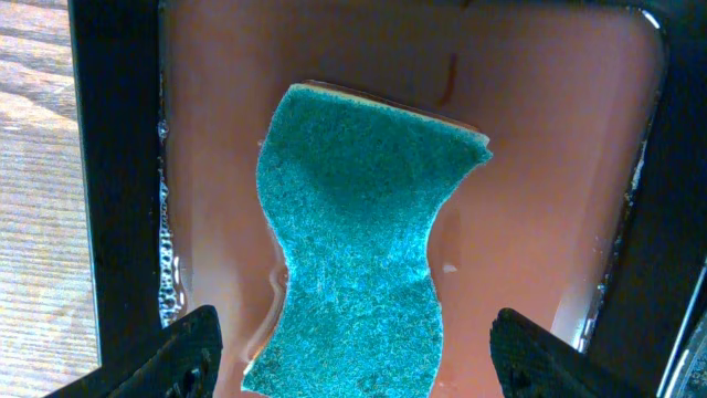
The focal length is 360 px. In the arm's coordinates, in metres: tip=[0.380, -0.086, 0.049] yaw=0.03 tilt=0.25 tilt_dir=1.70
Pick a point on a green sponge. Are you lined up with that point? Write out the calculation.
Green sponge: pixel (365, 164)
Going straight down, the gripper lands at: (355, 278)
Error right in the image ≈ 0.002 m
Error up in the image ≈ 0.040 m
Image right, in the arm's axes = (cos(yaw), sin(yaw)) = (cos(0.03), sin(0.03)) = (1.000, 0.030)
Image up, in the arm's axes = (-sin(yaw), cos(yaw)) = (-0.030, 1.000)
Move = error right × image right + error up × image up = 0.002 × (1.000, 0.030) + 0.040 × (-0.030, 1.000) = (0.001, 0.040) m
New position = tip + move = (0.380, -0.086) + (0.001, 0.040) = (0.381, -0.046) m
Length of the move = √(0.001² + 0.040²) = 0.040 m
Lined up (within 0.02 m)? 0.040 ≥ 0.02, so no
